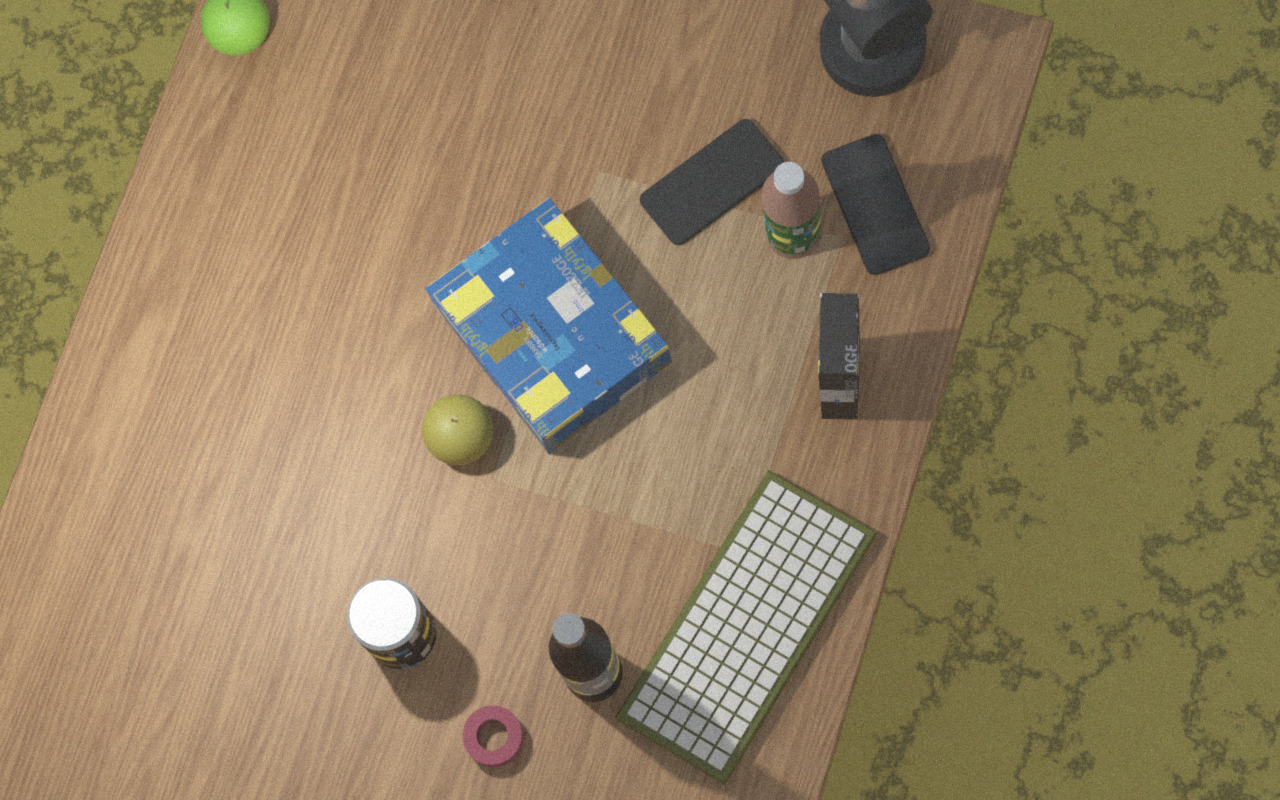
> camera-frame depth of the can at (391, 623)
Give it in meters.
Approximately 2.65 metres.
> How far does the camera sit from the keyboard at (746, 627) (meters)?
Approximately 2.71 metres.
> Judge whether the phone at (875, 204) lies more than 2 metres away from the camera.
Yes.
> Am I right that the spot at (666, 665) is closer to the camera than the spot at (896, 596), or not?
Yes.
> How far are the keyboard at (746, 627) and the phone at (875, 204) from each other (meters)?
Approximately 0.48 metres.
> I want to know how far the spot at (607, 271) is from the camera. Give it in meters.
Approximately 2.78 metres.
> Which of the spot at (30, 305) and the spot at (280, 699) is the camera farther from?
The spot at (30, 305).
